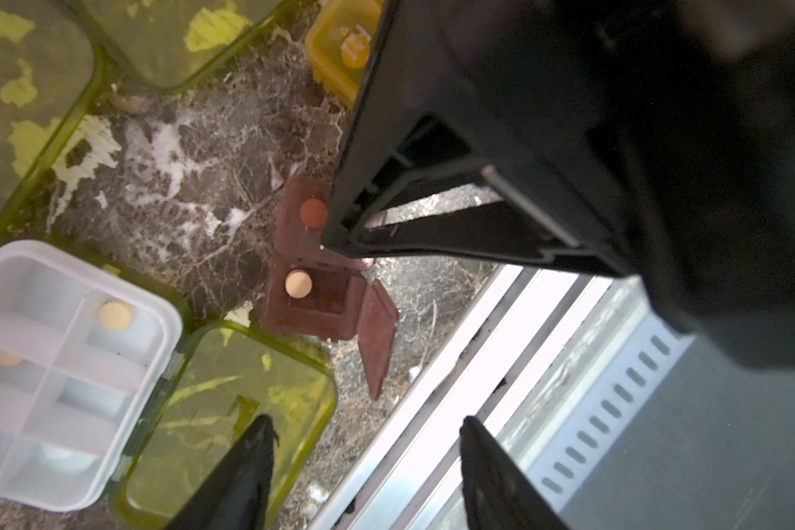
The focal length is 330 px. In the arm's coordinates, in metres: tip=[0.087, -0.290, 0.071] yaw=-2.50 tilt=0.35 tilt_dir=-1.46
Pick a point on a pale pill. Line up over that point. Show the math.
Pale pill: at (296, 281)
Where the gripper would land: (341, 335)
Offset right in the image ≈ -0.019 m
Offset up in the image ≈ 0.033 m
Image right, in the arm's axes = (cos(yaw), sin(yaw)) = (cos(-2.50), sin(-2.50)) = (-0.801, -0.598)
Image up, in the arm's axes = (-sin(yaw), cos(yaw)) = (0.598, -0.801)
Move = offset right * image right + offset up * image up = -0.019 * (-0.801, -0.598) + 0.033 * (0.598, -0.801) = (0.035, -0.015) m
Target = tip + move = (0.087, -0.290) + (0.035, -0.015) = (0.122, -0.305) m
Length of the move = sqrt(0.035^2 + (-0.015)^2) = 0.038 m
Lined up to begin with (within 0.02 m)? 0.038 >= 0.02, so no
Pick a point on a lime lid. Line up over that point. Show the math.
Lime lid: at (0, 57)
Where the gripper would land: (341, 335)
Offset right in the image ≈ -0.119 m
Offset up in the image ≈ 0.109 m
Image right, in the arm's axes = (cos(yaw), sin(yaw)) = (cos(-2.50), sin(-2.50)) = (-0.801, -0.598)
Image up, in the arm's axes = (-sin(yaw), cos(yaw)) = (0.598, -0.801)
Move = offset right * image right + offset up * image up = -0.119 * (-0.801, -0.598) + 0.109 * (0.598, -0.801) = (0.161, -0.016) m
Target = tip + move = (0.087, -0.290) + (0.161, -0.016) = (0.248, -0.306) m
Length of the move = sqrt(0.161^2 + (-0.016)^2) = 0.162 m
Lined up to begin with (within 0.02 m)? 0.162 >= 0.02, so no
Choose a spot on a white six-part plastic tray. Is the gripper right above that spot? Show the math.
White six-part plastic tray: at (23, 429)
Where the gripper would land: (341, 335)
Offset right in the image ≈ -0.117 m
Offset up in the image ≈ -0.015 m
Image right, in the arm's axes = (cos(yaw), sin(yaw)) = (cos(-2.50), sin(-2.50)) = (-0.801, -0.598)
Image up, in the arm's axes = (-sin(yaw), cos(yaw)) = (0.598, -0.801)
Move = offset right * image right + offset up * image up = -0.117 * (-0.801, -0.598) + (-0.015) * (0.598, -0.801) = (0.085, 0.082) m
Target = tip + move = (0.087, -0.290) + (0.085, 0.082) = (0.172, -0.208) m
Length of the move = sqrt(0.085^2 + 0.082^2) = 0.118 m
Lined up (within 0.02 m)? 0.118 >= 0.02, so no
